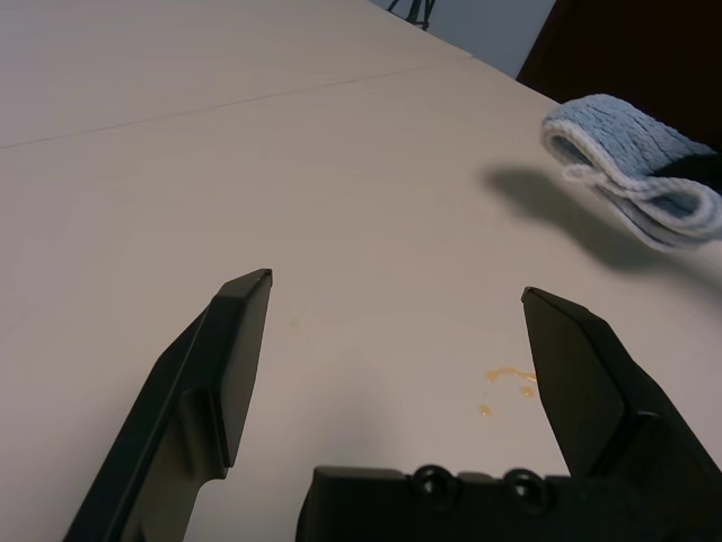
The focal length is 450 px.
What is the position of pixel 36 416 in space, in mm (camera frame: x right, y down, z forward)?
(-133, 58, 181)

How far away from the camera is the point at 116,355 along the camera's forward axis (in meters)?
0.209

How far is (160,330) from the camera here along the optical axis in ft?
0.740

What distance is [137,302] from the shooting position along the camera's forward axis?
234 millimetres

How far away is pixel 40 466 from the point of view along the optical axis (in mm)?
169

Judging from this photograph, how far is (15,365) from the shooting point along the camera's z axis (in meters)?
0.193

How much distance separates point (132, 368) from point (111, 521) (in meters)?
0.168

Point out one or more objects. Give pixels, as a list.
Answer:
- droplets (527,391)
- rag (631,171)

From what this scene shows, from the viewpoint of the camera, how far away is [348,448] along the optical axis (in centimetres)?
21.0

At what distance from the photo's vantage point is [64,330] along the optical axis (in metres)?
0.212

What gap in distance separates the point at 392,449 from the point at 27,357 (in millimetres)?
171

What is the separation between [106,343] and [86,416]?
0.037 meters

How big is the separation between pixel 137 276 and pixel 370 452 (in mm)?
157

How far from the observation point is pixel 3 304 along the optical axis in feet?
0.698

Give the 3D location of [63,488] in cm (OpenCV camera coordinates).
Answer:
(-11.2, 8.1, 16.6)
